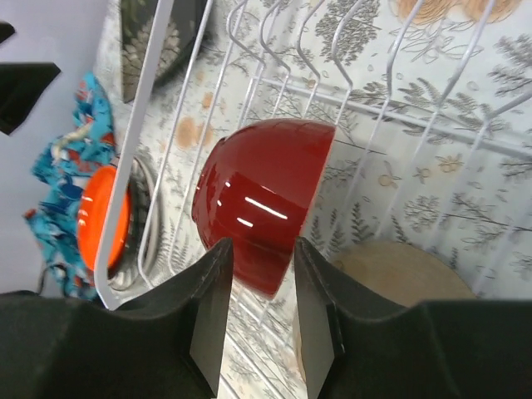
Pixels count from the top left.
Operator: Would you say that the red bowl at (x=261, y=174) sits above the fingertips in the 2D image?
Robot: yes
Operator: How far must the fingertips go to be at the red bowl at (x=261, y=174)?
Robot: 3.3 cm
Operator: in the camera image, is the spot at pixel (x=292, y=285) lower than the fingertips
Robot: yes
